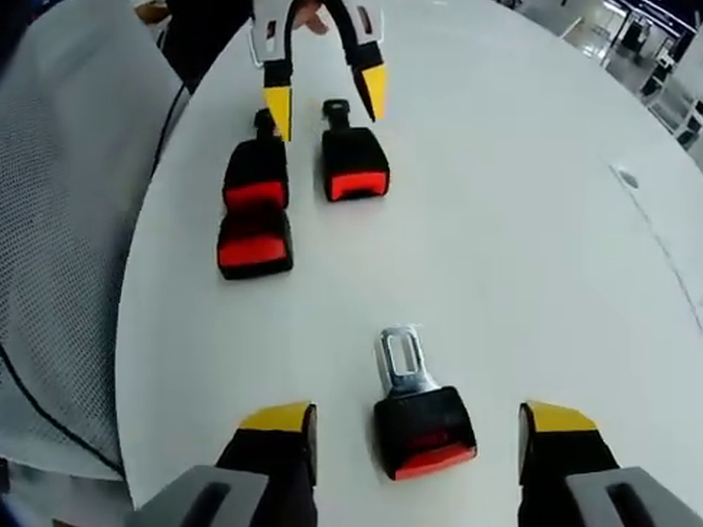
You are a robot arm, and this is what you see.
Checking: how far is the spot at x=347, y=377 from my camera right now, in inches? 6.9
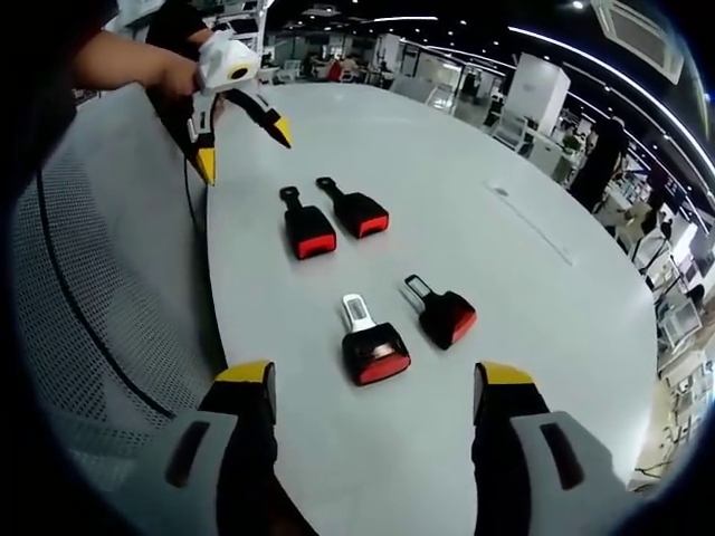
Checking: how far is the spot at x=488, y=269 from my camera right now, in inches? 12.3
